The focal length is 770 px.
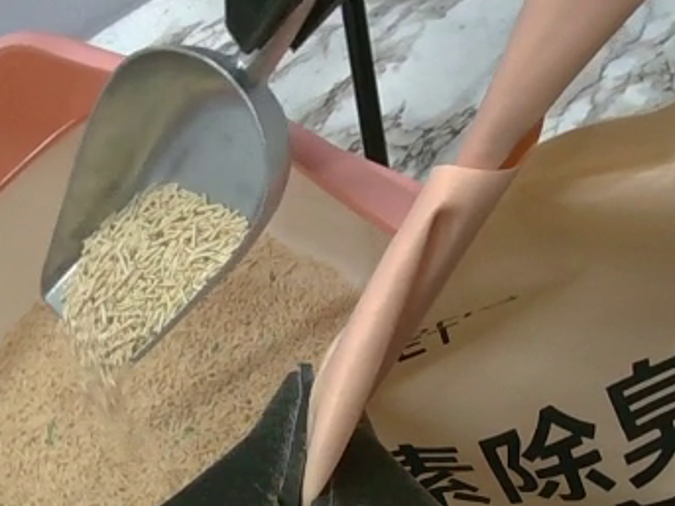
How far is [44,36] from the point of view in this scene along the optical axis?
40.4 cm

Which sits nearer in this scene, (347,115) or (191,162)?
(191,162)

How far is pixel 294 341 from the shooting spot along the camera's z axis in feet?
1.398

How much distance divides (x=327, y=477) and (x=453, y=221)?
0.035 metres

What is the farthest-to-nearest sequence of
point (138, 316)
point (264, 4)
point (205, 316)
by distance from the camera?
1. point (205, 316)
2. point (138, 316)
3. point (264, 4)

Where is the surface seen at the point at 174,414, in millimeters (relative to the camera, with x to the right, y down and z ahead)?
(-88, 88, 416)

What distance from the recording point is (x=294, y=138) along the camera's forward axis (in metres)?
0.348

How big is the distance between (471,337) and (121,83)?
19.0 centimetres

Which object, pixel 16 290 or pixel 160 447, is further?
pixel 16 290

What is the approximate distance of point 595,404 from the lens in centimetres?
15.7

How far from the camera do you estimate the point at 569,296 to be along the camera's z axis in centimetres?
14.8

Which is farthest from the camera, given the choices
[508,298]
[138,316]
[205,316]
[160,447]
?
[205,316]

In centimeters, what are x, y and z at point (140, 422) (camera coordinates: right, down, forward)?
(-10.8, 9.3, 42.1)

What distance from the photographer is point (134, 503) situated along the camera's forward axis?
396 millimetres

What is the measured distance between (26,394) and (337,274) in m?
0.200

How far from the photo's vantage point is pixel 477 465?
0.159 meters

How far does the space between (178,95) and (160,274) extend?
0.069 meters

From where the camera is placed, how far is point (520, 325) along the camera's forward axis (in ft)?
0.490

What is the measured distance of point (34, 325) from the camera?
0.491 metres

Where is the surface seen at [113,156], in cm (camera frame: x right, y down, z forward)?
(-8.7, -3.7, 30.5)

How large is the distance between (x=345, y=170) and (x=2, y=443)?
0.887 feet

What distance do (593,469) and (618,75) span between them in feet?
1.184

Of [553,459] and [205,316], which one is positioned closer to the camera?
[553,459]
